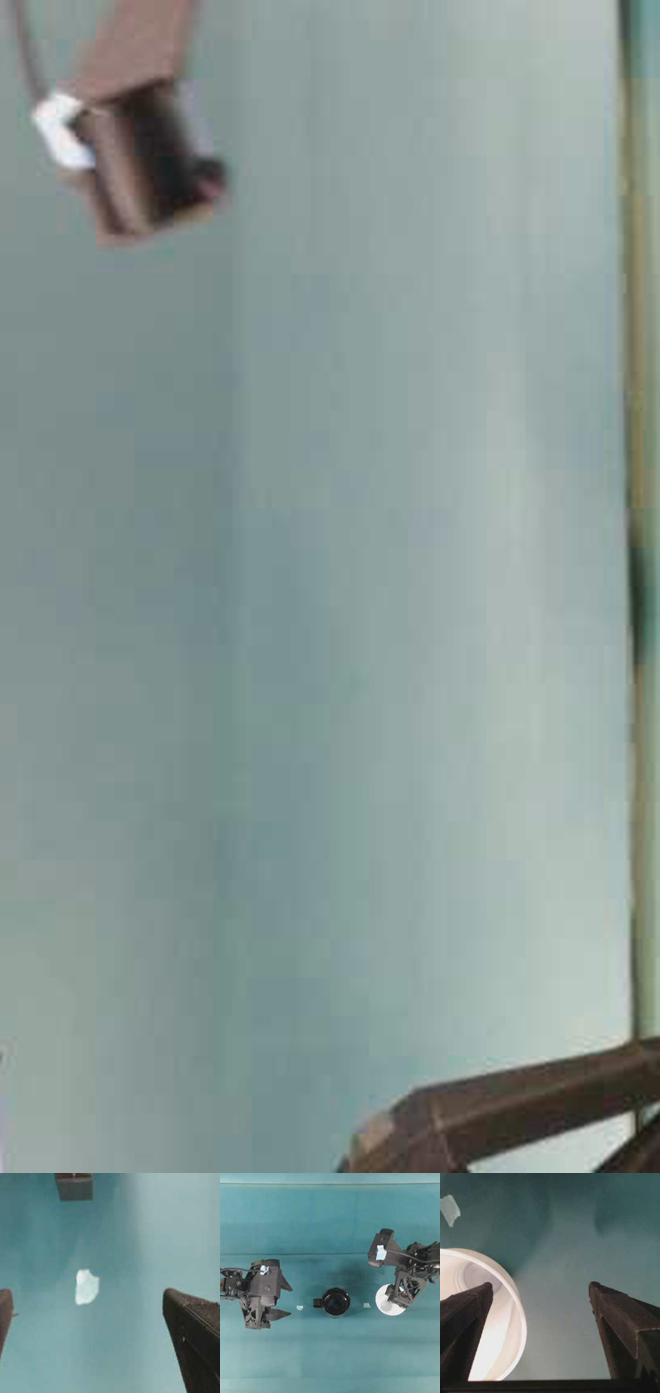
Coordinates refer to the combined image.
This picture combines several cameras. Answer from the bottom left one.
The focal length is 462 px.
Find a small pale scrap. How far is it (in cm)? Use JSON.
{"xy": [86, 1287], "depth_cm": 24.1}
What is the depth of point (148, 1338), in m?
0.238
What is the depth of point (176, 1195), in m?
0.247
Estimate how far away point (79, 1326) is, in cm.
23.9
